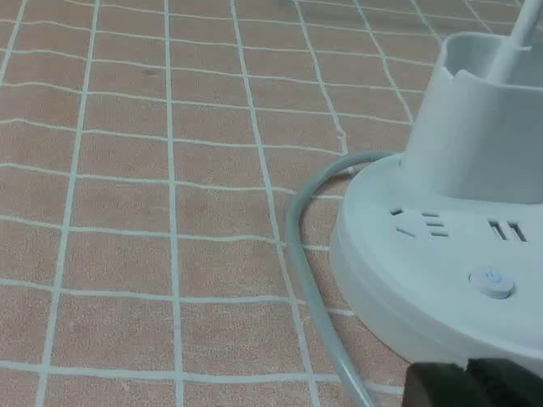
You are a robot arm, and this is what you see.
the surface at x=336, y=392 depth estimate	277 mm
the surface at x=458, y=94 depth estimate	312 mm
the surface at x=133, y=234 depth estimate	325 mm
